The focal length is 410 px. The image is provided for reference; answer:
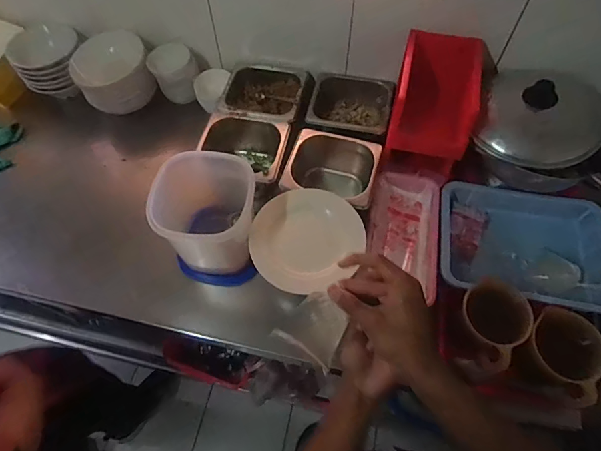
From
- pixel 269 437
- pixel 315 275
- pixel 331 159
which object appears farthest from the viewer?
pixel 269 437

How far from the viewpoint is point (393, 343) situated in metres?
0.424

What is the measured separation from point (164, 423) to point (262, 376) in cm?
64.1

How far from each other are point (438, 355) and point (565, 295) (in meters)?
0.469

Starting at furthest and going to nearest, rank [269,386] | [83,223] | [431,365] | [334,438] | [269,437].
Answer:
[269,437] → [83,223] → [269,386] → [334,438] → [431,365]

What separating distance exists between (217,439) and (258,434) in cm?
14.1

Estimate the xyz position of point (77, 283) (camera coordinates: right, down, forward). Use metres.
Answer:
(-0.559, 0.144, 1.014)

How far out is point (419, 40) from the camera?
761 mm

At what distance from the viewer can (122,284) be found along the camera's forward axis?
3.548 ft

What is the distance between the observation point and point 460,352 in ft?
2.237

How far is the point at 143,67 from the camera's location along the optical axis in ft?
3.054

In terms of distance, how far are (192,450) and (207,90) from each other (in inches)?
45.49

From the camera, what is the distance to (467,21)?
766 mm

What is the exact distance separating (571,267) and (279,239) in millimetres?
538

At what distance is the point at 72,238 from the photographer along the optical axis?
1035mm

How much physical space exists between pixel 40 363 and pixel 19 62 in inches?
33.93

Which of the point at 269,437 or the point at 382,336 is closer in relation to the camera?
the point at 382,336

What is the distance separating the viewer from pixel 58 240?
3.313 feet

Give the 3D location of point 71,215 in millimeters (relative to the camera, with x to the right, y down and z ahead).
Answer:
(-594, -25, 1053)

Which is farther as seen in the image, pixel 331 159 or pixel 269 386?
pixel 269 386

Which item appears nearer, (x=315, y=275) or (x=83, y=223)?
(x=315, y=275)

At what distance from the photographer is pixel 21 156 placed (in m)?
0.982

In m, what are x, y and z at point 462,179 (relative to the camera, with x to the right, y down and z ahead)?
(0.335, -0.095, 0.850)
